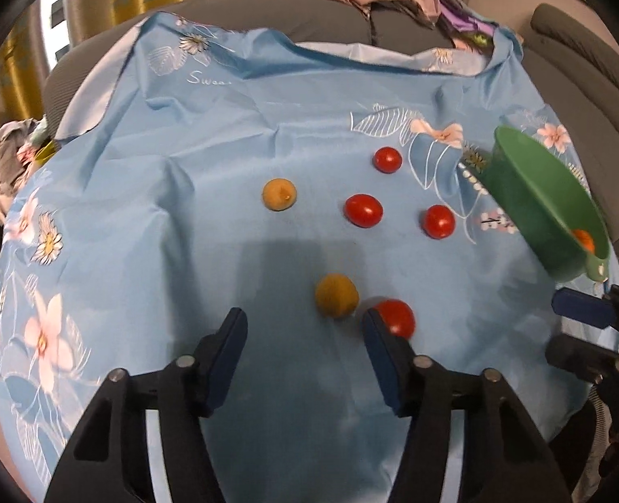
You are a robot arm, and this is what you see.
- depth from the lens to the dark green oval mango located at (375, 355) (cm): Not in frame.
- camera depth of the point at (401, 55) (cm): 40
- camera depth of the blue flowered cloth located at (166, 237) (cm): 15
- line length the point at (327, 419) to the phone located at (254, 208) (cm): Not in frame.
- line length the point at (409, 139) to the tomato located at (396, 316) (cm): 21
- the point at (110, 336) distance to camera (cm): 13
